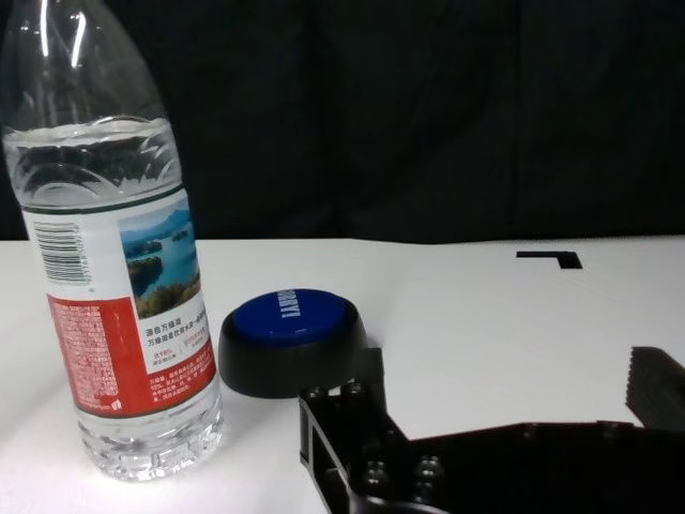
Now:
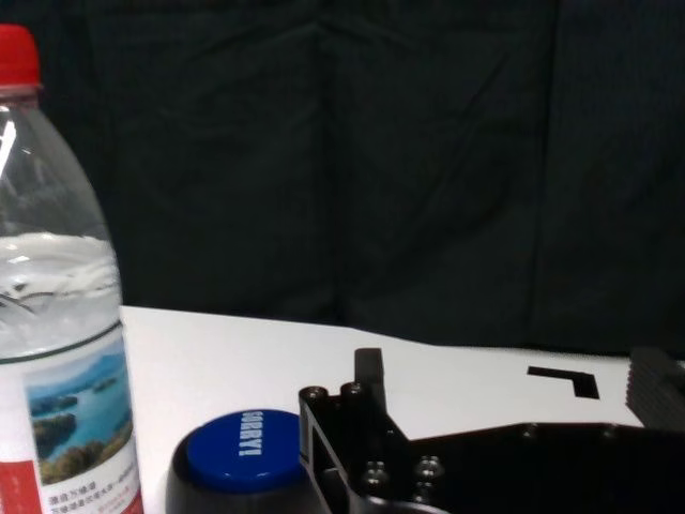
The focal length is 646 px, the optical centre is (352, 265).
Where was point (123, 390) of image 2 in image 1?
[192, 247]
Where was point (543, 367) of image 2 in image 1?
[530, 251]
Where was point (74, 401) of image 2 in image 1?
[159, 246]
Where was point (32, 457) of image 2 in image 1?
[129, 294]
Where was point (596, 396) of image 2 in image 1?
[579, 267]
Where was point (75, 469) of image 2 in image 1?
[164, 306]
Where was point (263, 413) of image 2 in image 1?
[295, 291]
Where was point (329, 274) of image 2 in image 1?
[326, 192]
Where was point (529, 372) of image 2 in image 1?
[517, 256]
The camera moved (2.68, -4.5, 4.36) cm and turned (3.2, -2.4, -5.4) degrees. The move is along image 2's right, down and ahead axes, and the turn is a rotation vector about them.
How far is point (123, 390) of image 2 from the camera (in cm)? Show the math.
Match in image 1: (192, 247)
Lens distortion: small
Without the rotation = (192, 247) rotated by (-3.2, 2.4, 5.4) degrees = (221, 269)
Shift in y = 269 - 390 = -121 px
Pixels from centre = 269 - 265 = 4 px
Depth = (focal length * move down - pixels from centre * move ahead) / shift = (646 * (-4.5) - 4 * 4.36) / (-121) = (-2907 - 17.44) / (-121) = -2924.44 / (-121) = 24.2 cm
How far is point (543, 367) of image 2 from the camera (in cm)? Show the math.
Match in image 1: (530, 251)
Lens distortion: small
Without the rotation = (530, 251) rotated by (-3.2, 2.4, 5.4) degrees = (558, 305)
Shift in y = 305 - 367 = -62 px
Pixels from centre = 305 - 265 = 40 px
Depth = (focal length * move down - pixels from centre * move ahead) / shift = (646 * (-4.5) - 40 * 4.36) / (-62) = (-2907 - 174.4) / (-62) = -3081.4 / (-62) = 49.7 cm
